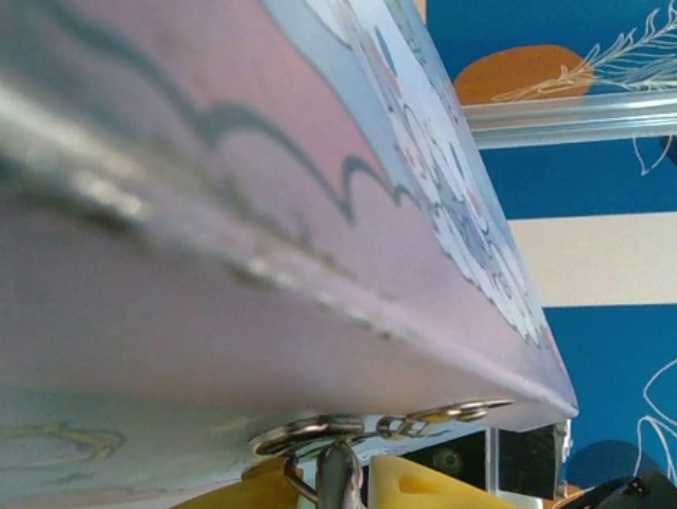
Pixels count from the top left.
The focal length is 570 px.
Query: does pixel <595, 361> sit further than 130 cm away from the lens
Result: No.
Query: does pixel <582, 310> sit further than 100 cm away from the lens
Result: No.
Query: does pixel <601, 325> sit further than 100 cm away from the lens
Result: No.
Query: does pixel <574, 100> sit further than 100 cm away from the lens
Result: No.
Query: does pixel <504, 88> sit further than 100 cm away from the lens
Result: No.
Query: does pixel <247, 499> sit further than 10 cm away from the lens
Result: No.
